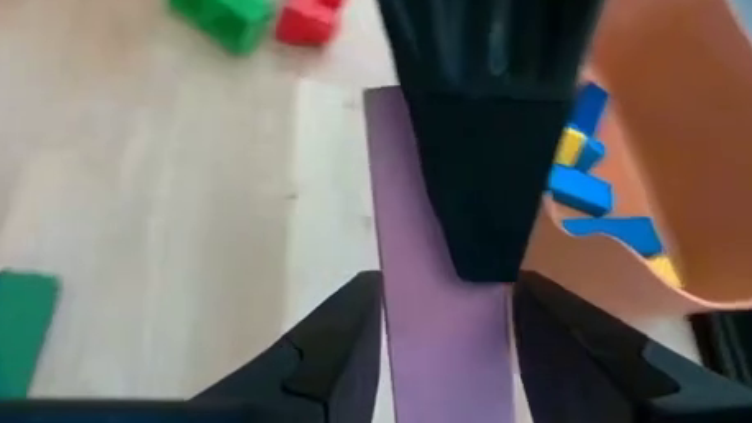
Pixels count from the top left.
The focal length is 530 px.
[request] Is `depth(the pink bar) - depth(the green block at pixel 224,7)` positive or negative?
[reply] Negative
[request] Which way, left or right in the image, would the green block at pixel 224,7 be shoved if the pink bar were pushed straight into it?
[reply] Left
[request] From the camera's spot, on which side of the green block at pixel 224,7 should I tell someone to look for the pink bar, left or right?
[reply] Right
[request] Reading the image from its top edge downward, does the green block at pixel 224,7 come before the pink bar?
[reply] Yes
